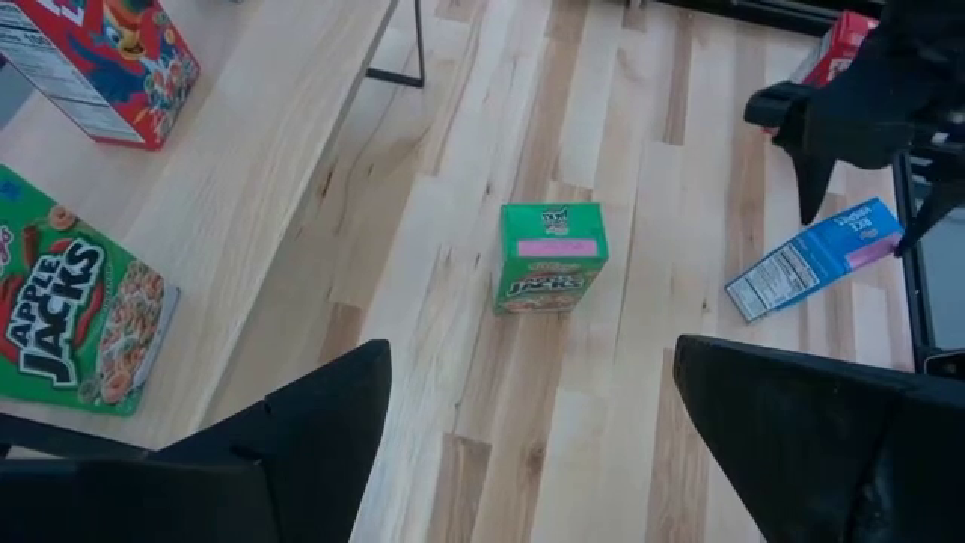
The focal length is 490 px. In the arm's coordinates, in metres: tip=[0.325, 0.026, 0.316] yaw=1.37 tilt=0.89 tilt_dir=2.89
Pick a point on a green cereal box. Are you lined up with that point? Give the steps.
Green cereal box: pixel (88, 302)
Spot straight below the gripper: (477, 509)
Offset right in the image ≈ -0.178 m
Offset up in the image ≈ 0.058 m
Image right, in the arm's axes = (cos(yaw), sin(yaw)) = (cos(1.37), sin(1.37)) = (0.199, 0.980)
Image up, in the arm's axes = (-sin(yaw), cos(yaw)) = (-0.980, 0.199)
Move = offset right × image right + offset up × image up = -0.178 × (0.199, 0.980) + 0.058 × (-0.980, 0.199) = (-0.092, -0.163) m
New position = tip + move = (0.325, 0.026) + (-0.092, -0.163) = (0.233, -0.137) m
Distance to move = √((-0.092)² + (-0.163)²) = 0.187 m
Lined up (within 0.02 m)? 0.187 ≥ 0.02, so no
